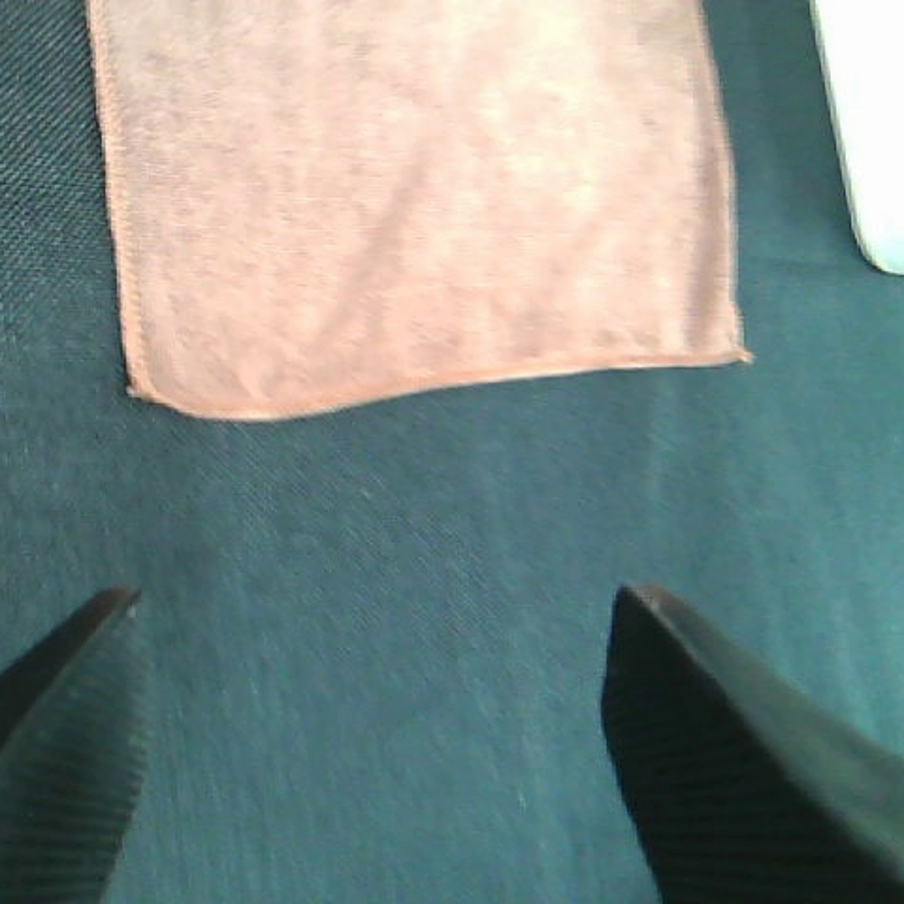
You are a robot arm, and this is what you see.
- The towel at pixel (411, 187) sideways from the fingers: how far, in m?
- Right by 0.016 m.
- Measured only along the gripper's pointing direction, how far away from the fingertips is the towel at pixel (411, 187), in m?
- About 0.249 m.
